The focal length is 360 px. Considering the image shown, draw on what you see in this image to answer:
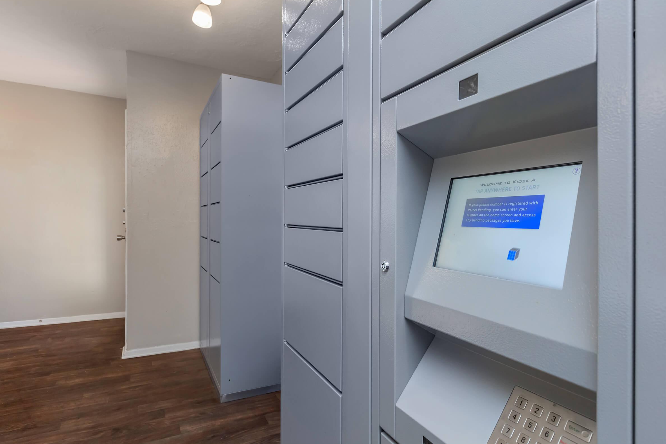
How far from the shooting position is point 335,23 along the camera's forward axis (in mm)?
1009

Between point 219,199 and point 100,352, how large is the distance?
197 centimetres

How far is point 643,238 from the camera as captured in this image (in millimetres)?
389

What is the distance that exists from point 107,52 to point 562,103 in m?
3.68

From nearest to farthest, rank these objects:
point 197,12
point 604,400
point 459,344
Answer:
1. point 604,400
2. point 459,344
3. point 197,12

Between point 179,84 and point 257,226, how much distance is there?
1.74m

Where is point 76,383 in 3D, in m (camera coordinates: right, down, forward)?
(-1.84, 1.16, 2.54)

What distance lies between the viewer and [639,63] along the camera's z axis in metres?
0.39

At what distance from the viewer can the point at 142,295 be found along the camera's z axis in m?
3.11

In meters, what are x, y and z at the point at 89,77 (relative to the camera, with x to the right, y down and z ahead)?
(-2.49, -1.48, 3.63)

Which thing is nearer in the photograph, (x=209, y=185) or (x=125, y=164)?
(x=209, y=185)

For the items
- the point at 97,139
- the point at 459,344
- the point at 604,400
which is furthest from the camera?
the point at 97,139

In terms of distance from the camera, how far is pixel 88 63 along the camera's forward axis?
331cm

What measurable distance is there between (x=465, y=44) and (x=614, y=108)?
0.87 ft

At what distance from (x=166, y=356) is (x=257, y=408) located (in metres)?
1.26

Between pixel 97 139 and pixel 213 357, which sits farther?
pixel 97 139

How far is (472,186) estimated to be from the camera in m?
0.68

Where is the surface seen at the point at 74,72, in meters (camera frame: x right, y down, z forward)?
(-2.55, -1.48, 3.51)

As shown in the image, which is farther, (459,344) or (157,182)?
(157,182)

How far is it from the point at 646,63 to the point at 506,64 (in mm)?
176

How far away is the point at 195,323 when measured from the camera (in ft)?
10.9

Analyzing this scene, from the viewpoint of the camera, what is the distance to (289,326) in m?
1.32

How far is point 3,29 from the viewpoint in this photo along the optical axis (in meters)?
2.73
